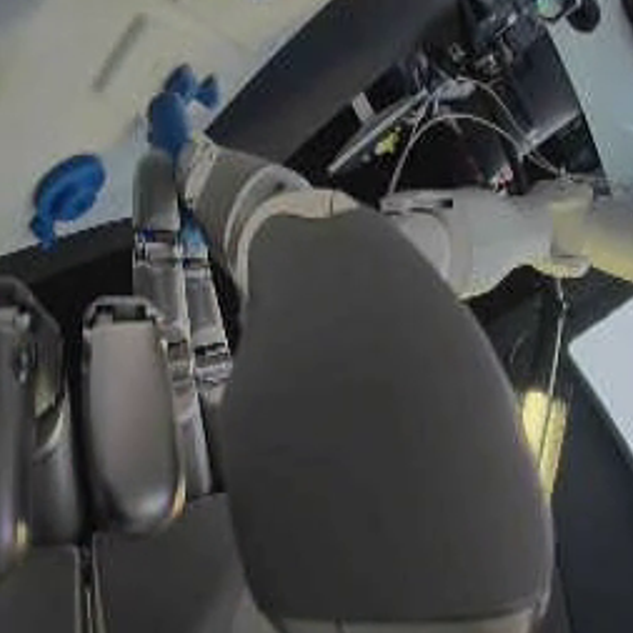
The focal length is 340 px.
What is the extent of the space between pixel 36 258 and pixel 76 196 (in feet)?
0.441

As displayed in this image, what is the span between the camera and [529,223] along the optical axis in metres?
0.395

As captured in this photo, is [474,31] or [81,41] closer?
[81,41]

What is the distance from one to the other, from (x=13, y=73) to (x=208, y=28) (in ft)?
0.422

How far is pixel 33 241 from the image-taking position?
0.230m

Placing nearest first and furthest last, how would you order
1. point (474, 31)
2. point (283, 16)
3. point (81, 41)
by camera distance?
point (81, 41) → point (283, 16) → point (474, 31)

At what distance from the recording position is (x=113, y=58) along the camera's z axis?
0.146 meters

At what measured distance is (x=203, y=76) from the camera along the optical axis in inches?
8.95

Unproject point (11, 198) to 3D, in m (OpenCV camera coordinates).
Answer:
(-0.213, -0.065, 0.165)

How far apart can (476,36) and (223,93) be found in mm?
508

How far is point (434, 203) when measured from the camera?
0.358m

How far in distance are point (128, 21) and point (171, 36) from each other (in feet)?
0.120

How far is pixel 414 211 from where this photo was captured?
1.158 ft

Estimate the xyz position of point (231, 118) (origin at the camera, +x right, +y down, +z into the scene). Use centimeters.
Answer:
(-9.4, -18.2, 34.7)

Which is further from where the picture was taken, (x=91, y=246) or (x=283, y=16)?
(x=91, y=246)

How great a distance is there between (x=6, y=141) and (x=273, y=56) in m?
0.246

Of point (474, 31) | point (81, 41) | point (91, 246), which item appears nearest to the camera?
point (81, 41)

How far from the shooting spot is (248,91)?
31.8cm

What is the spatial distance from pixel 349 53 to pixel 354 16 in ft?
0.310

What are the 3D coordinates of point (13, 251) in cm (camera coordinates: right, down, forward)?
(-26.5, -4.3, 21.3)

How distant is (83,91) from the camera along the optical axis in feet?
0.485

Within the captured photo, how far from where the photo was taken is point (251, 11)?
197 mm
